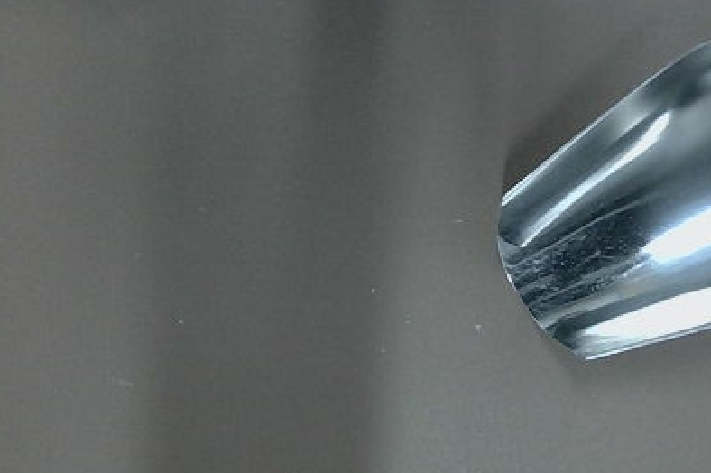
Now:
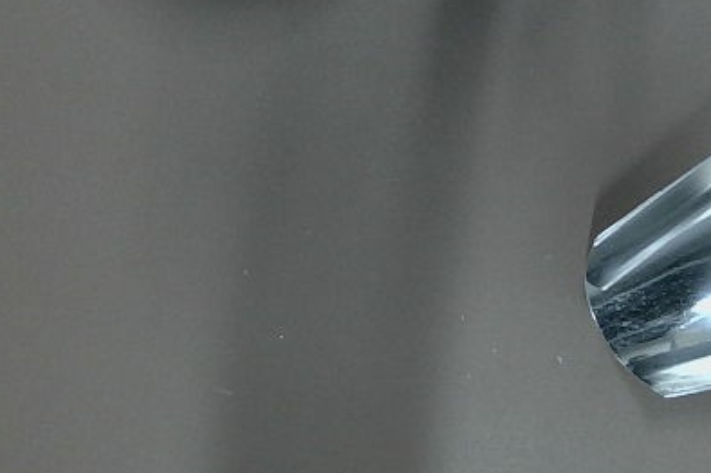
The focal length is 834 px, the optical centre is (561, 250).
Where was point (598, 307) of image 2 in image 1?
[516, 268]
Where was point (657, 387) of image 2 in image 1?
[579, 349]
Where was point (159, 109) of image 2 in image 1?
[28, 85]
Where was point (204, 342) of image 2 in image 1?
[98, 331]
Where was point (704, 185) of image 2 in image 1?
[619, 130]
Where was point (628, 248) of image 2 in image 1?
[543, 201]
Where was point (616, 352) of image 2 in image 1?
[535, 316]
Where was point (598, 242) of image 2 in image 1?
[510, 198]
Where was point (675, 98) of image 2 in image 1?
[583, 45]
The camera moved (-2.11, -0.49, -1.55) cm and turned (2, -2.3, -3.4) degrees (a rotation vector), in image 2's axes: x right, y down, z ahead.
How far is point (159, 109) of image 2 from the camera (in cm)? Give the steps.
Match in image 1: (28, 85)
Lens distortion: small
Corrected for the turn = (28, 85) rotated by (-2, 2.3, 3.4) degrees = (87, 89)
Disparity in x = 87 − 159 = -72 px
Pixels from centre = 87 − 561 = -474 px
Depth = (focal length × move right − pixels from centre × move ahead) / disparity = (834 × (-2.11) − (-474) × (-1.55)) / (-72) = (-1759.74 − 734.7) / (-72) = -2494.44 / (-72) = 34.6 cm
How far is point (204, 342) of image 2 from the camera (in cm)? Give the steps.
Match in image 1: (98, 331)
Lens distortion: small
Corrected for the turn = (98, 331) rotated by (-2, 2.3, 3.4) degrees = (135, 332)
Disparity in x = 135 − 204 = -69 px
Pixels from centre = 135 − 561 = -426 px
Depth = (focal length × move right − pixels from centre × move ahead) / disparity = (834 × (-2.11) − (-426) × (-1.55)) / (-69) = (-1759.74 − 660.3) / (-69) = -2420.04 / (-69) = 35.1 cm
